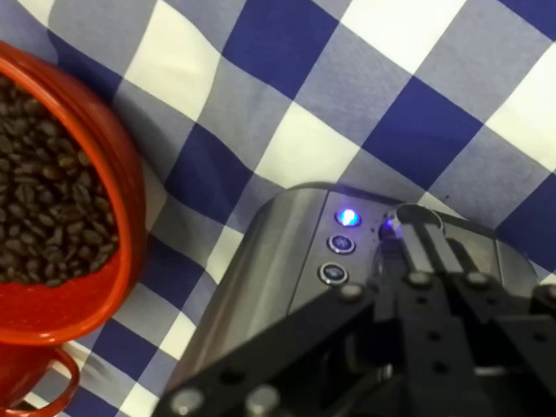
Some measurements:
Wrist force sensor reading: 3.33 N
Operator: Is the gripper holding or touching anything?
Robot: Possibly touching the silver appliance's top.
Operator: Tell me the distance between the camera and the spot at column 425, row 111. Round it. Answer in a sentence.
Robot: From the lens, the spot at column 425, row 111 is about 22 cm away.
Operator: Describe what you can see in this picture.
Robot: A silver appliance with a column of round buttons, one of them glowing, sits on a blue and white checkered cloth, with black gripper parts reaching over it. To the left is a red container holding dark coffee beans, and below that is part of a red cup with a handle.
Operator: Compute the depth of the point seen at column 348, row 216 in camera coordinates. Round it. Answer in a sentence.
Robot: Relative to the camera, the point seen at column 348, row 216 sits at a depth of 21 cm.
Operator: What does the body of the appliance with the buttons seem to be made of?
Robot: It seems to be made of brushed metal, such as stainless steel.
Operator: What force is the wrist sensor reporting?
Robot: The wrist sensor is reporting a force of 3.33 N.
